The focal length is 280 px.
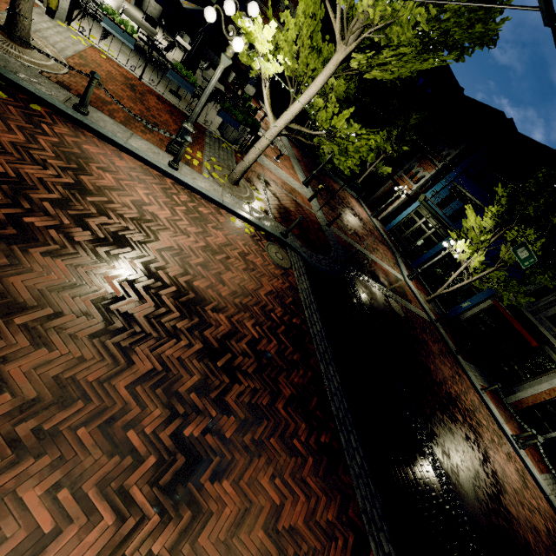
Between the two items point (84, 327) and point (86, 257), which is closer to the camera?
point (84, 327)

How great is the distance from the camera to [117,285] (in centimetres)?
404

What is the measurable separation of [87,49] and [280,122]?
19.6 ft

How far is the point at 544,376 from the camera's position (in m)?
14.8

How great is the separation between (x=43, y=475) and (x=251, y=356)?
9.74 feet

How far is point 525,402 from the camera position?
14898 millimetres

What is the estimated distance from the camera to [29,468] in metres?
2.39

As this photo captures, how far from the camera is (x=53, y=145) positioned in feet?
16.1

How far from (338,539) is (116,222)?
591 centimetres

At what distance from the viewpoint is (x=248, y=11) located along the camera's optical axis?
5.68 m

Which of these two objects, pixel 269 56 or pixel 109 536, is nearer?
pixel 109 536

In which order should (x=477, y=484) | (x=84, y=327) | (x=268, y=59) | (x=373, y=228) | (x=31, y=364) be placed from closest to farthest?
(x=31, y=364) < (x=84, y=327) < (x=268, y=59) < (x=477, y=484) < (x=373, y=228)

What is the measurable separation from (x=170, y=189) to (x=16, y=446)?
5399 mm

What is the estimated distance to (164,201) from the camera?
605 cm

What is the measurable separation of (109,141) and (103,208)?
2196 mm

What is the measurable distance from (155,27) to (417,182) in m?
22.3

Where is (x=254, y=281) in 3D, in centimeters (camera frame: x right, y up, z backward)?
(-53, -9, -645)

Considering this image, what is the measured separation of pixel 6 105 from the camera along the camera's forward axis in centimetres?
477

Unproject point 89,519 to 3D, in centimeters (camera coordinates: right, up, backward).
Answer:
(-166, -212, -244)

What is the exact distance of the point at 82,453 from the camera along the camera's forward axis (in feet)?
8.77

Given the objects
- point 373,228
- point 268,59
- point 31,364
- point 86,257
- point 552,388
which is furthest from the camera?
point 373,228

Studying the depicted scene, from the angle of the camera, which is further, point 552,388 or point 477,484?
point 552,388

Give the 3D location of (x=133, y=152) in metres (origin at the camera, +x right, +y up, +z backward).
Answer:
(-3.23, 2.80, -6.21)
